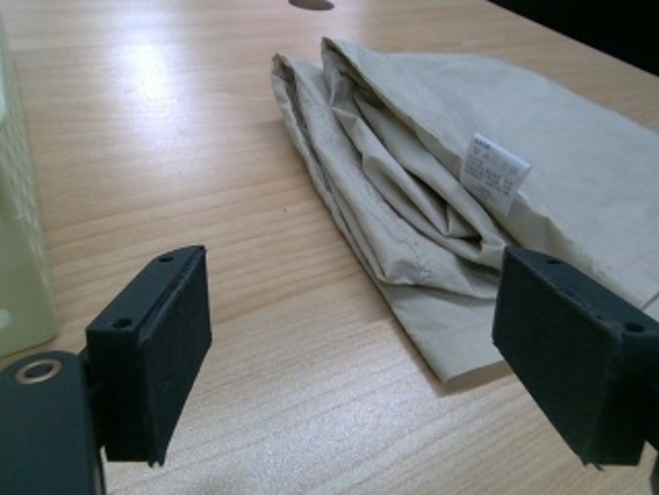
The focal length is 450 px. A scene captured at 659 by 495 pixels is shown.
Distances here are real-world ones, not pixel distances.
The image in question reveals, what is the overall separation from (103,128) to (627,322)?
0.264 m

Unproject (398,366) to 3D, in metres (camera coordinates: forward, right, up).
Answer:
(0.160, 0.024, -0.042)

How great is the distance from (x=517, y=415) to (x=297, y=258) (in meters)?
0.102

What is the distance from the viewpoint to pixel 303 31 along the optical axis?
0.408 metres

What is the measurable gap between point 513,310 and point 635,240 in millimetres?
169

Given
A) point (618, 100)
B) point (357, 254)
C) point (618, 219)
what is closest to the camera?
point (357, 254)

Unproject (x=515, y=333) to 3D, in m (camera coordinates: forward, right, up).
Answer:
(0.080, 0.033, -0.015)

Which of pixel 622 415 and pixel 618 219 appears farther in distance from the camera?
pixel 618 219

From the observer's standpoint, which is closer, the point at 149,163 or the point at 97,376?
the point at 97,376

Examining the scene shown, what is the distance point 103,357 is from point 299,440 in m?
0.083

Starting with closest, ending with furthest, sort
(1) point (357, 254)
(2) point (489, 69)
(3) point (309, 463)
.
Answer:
(3) point (309, 463)
(1) point (357, 254)
(2) point (489, 69)

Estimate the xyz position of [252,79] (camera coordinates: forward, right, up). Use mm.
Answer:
(319, -56, 121)

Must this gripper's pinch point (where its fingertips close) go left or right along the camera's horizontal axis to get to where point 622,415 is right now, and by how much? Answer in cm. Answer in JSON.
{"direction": "right", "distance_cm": 3.1}

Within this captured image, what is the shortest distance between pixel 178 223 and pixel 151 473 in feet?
0.357

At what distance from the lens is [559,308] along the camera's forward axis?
0.218ft

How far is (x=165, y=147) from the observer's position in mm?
243

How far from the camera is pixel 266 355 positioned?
156 millimetres

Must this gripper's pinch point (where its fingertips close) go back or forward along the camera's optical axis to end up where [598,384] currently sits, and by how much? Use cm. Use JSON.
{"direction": "back", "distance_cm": 5.6}

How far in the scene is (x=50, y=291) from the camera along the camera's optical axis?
146 mm

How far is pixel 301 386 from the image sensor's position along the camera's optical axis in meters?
0.149

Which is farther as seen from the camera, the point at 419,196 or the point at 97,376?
the point at 419,196

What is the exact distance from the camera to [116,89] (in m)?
0.284

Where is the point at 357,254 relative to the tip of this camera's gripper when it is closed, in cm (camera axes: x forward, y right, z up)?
(8.2, 0.6, 0.4)

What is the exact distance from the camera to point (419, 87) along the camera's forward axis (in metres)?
0.249

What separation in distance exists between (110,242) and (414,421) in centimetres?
14.0

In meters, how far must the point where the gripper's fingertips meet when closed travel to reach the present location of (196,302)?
0.039

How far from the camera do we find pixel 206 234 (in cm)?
19.7
